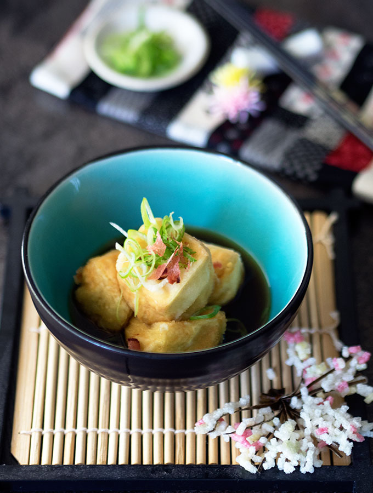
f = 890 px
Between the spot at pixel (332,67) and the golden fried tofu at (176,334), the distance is 25.1 cm.
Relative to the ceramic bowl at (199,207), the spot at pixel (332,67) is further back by 12.5 cm.
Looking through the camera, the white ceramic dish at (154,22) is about 55.8 cm away.
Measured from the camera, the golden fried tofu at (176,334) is 35.8 cm away.
